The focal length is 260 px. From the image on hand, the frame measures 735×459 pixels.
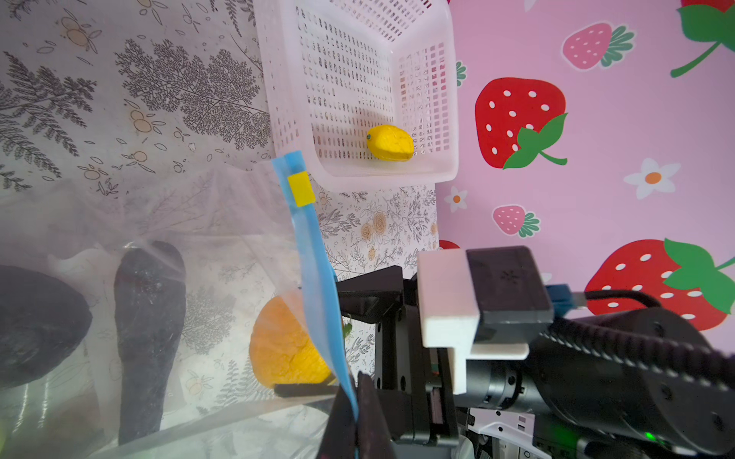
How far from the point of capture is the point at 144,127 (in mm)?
215

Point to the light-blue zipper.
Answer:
[314,255]

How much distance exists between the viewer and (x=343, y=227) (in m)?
0.395

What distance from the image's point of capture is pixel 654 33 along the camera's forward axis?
1.353 feet

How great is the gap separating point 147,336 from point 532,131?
0.696 metres

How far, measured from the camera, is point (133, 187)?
0.211 metres

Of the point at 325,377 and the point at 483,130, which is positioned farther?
the point at 483,130

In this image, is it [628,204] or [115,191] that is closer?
[115,191]

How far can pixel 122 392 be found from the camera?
20.2cm

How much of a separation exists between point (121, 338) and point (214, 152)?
16.9 cm

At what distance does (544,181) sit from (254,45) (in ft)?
1.900

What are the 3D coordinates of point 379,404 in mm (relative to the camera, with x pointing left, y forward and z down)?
(-7, 77, 46)

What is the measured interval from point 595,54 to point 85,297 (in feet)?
2.513

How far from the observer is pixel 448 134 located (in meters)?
0.450

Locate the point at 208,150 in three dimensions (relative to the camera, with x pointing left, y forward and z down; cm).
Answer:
(14.5, 25.2, -8.3)

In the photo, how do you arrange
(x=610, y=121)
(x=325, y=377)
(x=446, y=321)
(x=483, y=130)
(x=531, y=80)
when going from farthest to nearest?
(x=483, y=130) > (x=531, y=80) > (x=610, y=121) > (x=325, y=377) > (x=446, y=321)

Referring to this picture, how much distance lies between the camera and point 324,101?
0.355 metres

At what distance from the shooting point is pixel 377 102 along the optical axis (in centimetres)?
44.5

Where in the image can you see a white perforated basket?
[278, 100]
